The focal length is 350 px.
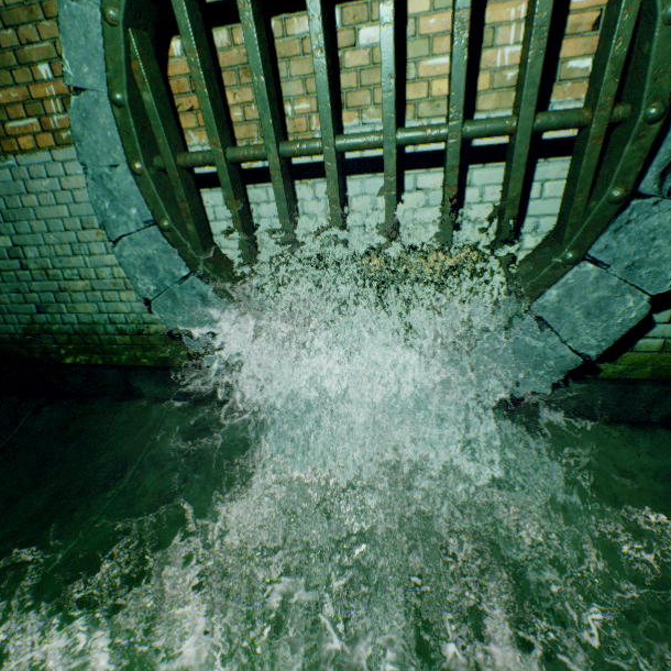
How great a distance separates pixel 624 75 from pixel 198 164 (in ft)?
6.76

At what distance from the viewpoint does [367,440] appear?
2.33 m

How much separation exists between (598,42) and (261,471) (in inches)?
109

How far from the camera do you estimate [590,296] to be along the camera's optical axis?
6.07 feet

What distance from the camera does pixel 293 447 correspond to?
7.83 ft

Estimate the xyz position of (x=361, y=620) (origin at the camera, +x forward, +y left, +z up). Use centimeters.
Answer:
(153, -11, -124)

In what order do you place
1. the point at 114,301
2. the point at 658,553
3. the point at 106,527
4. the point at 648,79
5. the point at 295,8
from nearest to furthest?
the point at 648,79
the point at 658,553
the point at 295,8
the point at 106,527
the point at 114,301

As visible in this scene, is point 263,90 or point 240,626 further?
point 263,90

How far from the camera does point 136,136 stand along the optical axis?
185 cm

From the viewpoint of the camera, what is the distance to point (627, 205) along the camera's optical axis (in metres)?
1.69

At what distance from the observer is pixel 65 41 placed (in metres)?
1.91

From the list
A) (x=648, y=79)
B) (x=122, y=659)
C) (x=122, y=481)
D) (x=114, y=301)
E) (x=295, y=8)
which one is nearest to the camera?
(x=648, y=79)

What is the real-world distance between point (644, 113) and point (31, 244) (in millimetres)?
3896

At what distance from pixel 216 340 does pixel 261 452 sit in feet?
2.70

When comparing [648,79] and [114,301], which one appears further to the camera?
[114,301]

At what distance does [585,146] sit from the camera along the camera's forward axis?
159 centimetres

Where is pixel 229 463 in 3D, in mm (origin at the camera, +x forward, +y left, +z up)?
(2361, 715, -863)

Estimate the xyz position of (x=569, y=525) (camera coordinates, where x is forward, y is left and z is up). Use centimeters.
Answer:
(183, -121, -99)

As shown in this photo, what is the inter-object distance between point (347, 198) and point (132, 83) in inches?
48.6

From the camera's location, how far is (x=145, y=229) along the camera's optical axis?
2225 millimetres

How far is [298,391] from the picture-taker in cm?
239

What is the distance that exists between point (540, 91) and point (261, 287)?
1.89m

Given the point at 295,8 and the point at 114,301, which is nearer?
the point at 295,8
